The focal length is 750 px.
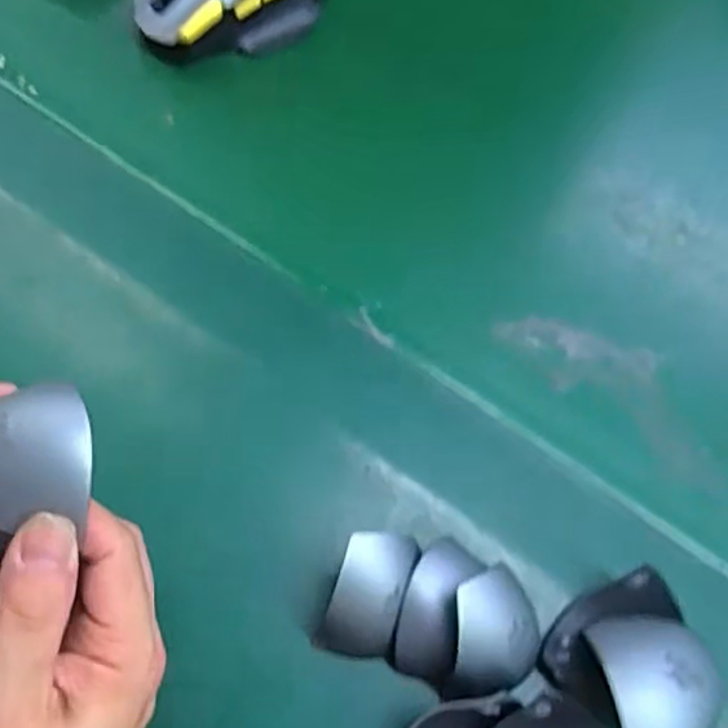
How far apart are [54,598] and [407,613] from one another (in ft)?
0.492

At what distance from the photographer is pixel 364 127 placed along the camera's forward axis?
77.0 cm

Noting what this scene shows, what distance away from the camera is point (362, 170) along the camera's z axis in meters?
0.791

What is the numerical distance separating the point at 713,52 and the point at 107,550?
23.69 inches

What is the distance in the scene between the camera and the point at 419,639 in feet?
1.008

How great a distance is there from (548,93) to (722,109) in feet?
0.430

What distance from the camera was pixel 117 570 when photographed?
0.231 meters

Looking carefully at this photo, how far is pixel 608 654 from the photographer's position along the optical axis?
0.313 metres

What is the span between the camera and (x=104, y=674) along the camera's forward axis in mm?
225

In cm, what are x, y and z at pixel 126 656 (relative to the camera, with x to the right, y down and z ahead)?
(-7.9, 9.8, 22.7)

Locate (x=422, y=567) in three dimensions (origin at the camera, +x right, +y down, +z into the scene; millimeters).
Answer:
(23, 90, 318)

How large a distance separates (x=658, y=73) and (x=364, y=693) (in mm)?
552

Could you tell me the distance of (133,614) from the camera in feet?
0.760

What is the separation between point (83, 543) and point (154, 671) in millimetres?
52

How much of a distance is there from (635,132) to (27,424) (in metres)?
0.604

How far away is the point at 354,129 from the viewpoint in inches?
30.39

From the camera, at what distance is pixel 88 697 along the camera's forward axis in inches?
8.67

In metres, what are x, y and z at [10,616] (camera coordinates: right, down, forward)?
(-0.110, 0.079, 0.209)
